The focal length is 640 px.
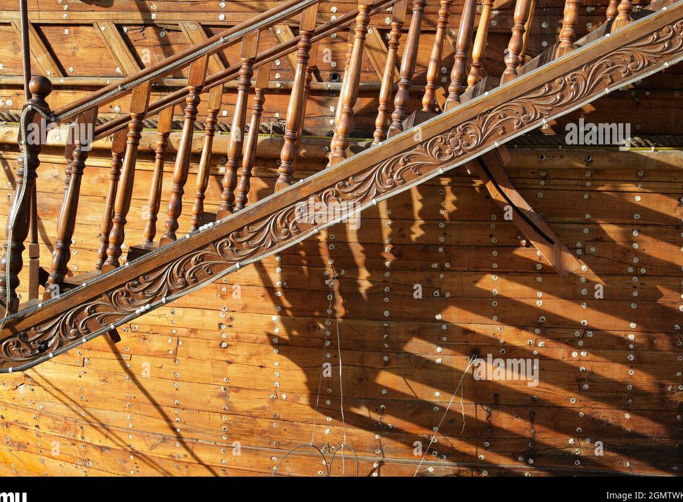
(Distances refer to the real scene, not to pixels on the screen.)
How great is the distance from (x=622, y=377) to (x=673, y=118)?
1.55 meters

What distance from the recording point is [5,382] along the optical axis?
4.25 m

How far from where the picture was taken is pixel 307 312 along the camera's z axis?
3.92 metres

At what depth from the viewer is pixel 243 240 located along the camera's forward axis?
10.2 ft

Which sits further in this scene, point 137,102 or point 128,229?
point 128,229

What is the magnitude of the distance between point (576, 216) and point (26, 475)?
4.03 m

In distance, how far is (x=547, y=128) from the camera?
146 inches

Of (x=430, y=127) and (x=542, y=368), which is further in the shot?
(x=542, y=368)

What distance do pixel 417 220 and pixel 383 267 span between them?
35cm

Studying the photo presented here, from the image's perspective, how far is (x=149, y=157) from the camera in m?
3.86

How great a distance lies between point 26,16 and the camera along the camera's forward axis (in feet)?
11.6

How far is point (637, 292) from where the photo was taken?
3.82 metres

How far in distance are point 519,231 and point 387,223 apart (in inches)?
30.5

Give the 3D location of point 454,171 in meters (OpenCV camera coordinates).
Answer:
(0.67, -0.47, 3.79)

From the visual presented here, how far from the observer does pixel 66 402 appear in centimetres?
418

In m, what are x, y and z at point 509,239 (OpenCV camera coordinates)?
(1.00, -0.07, 3.81)

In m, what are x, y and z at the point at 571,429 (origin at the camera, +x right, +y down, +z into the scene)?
(1.39, 1.07, 3.90)

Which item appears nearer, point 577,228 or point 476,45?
point 476,45

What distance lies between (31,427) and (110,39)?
102 inches

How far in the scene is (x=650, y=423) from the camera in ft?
12.7

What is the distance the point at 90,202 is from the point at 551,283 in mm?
2866
